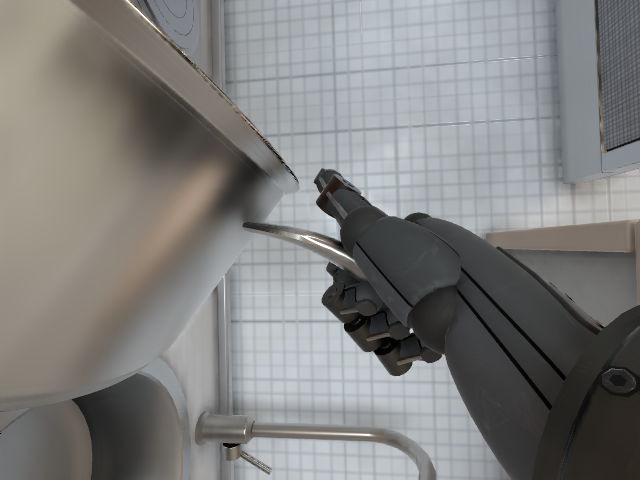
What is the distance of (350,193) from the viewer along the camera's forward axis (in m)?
0.121

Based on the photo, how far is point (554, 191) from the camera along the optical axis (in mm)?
570

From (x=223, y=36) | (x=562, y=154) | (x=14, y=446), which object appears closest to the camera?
(x=14, y=446)

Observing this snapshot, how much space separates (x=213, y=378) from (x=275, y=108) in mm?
546

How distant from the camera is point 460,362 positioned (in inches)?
2.54

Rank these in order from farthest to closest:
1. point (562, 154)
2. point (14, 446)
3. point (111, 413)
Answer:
point (562, 154) > point (111, 413) > point (14, 446)

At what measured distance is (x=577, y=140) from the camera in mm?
528

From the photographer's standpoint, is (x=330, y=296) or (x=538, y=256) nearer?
(x=330, y=296)

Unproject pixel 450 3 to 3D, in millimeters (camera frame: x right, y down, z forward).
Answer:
(252, -457, 595)

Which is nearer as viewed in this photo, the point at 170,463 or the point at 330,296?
the point at 330,296

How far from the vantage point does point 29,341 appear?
6.8cm

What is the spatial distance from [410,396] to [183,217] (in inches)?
24.88

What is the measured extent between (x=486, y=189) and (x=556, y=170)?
12.8 cm

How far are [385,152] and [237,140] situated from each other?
1.855 feet

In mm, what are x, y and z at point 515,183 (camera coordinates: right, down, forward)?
(367, -106, 578)

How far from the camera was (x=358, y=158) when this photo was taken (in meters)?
0.609

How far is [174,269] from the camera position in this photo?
0.087 m

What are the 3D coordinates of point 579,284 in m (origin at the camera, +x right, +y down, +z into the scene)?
(0.322, 0.055, 0.382)

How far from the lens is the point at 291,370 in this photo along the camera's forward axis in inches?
24.24

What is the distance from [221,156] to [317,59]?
64.1cm

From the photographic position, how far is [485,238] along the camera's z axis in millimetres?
582

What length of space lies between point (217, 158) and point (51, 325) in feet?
0.176
